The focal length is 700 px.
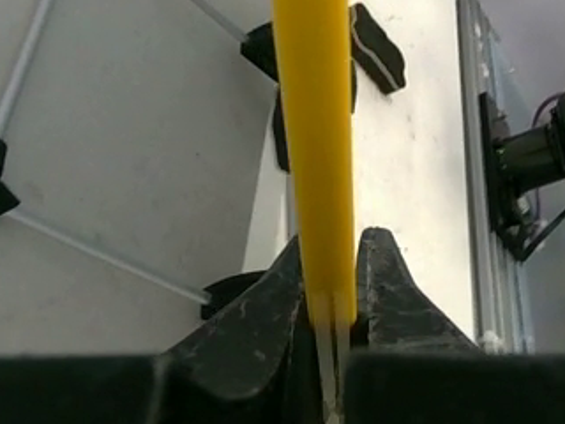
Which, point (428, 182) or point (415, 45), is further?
point (415, 45)

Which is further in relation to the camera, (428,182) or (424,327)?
(428,182)

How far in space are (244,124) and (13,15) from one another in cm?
12.8

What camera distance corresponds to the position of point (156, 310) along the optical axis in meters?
0.266

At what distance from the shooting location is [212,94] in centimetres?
33.8

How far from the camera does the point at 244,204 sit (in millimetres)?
331

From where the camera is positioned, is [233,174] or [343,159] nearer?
[343,159]

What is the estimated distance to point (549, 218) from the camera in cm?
88.4

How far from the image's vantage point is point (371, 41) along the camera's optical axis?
495 mm

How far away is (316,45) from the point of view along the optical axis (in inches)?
2.48

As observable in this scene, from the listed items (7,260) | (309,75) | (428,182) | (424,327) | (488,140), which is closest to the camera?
(309,75)

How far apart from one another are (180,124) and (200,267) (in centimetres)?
6.5

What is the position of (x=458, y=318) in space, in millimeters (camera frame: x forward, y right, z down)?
(507, 130, 79)

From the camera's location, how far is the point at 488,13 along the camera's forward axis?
90.4cm

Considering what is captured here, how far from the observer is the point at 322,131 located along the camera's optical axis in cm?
7.0

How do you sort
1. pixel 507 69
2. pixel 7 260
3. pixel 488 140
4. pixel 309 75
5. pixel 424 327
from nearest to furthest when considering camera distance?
pixel 309 75, pixel 424 327, pixel 7 260, pixel 488 140, pixel 507 69

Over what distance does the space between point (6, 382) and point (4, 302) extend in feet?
0.636

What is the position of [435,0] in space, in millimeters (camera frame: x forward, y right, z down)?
(743, 169, -234)

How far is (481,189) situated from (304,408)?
0.582 metres

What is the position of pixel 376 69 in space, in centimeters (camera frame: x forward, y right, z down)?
(50.3, 7.0, -10.5)

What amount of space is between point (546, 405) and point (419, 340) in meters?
0.053

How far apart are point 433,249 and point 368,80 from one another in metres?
0.135

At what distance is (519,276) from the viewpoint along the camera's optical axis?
674 millimetres
